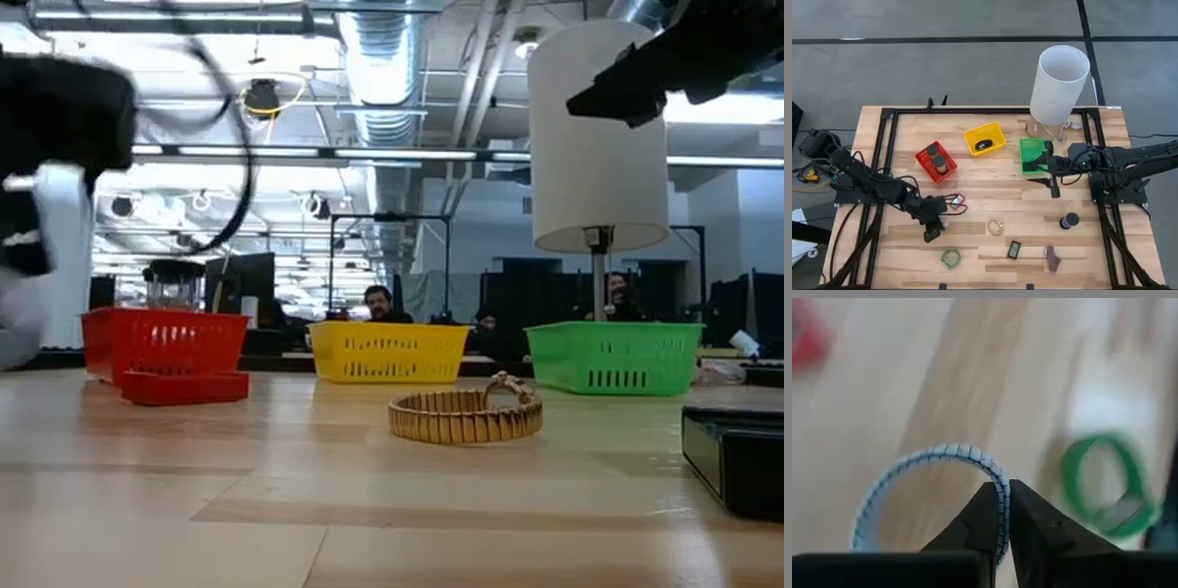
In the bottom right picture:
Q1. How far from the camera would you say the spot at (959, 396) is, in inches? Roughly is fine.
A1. It's 6 in away.

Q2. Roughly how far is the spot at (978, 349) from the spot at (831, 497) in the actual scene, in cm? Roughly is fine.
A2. It's about 11 cm.

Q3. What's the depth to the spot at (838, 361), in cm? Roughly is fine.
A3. Estimated at 13 cm.

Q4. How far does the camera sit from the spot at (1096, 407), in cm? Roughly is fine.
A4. 21 cm, roughly.

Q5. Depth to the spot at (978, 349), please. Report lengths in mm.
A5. The camera is 163 mm from the spot at (978, 349).

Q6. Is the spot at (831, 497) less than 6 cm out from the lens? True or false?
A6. False

